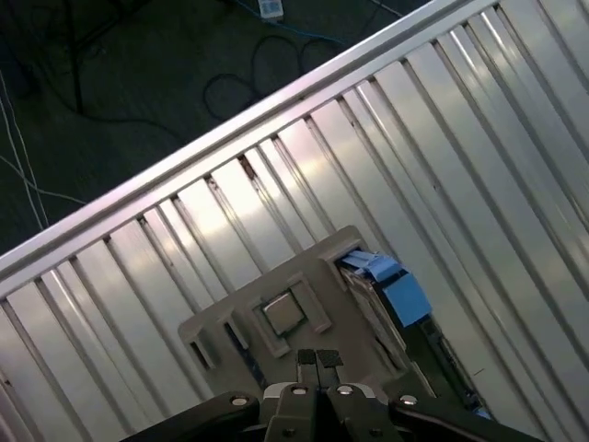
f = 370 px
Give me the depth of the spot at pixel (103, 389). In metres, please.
0.364 metres.
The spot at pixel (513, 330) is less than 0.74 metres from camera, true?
Yes.
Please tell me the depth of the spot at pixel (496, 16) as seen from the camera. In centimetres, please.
38.9 centimetres.
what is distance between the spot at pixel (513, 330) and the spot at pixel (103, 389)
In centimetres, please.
42.6 centimetres.
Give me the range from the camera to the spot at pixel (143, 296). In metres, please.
0.371 metres.
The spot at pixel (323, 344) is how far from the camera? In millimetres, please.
363 millimetres.
